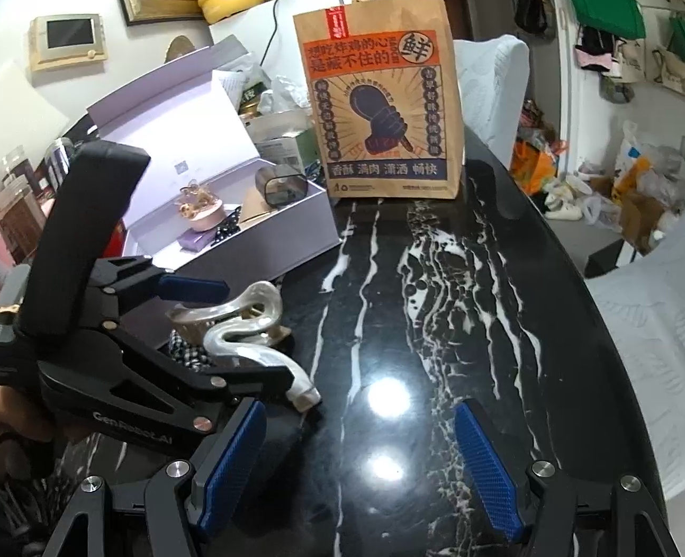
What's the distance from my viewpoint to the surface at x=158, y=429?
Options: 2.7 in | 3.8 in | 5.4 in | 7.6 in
3.8 in
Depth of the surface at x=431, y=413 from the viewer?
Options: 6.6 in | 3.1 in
6.6 in
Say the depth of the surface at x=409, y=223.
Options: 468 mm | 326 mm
326 mm
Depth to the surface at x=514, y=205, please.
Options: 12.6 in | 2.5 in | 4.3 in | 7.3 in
12.6 in
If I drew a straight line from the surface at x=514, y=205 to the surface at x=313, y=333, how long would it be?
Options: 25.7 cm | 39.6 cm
25.7 cm
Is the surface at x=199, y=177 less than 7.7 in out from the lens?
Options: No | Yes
No
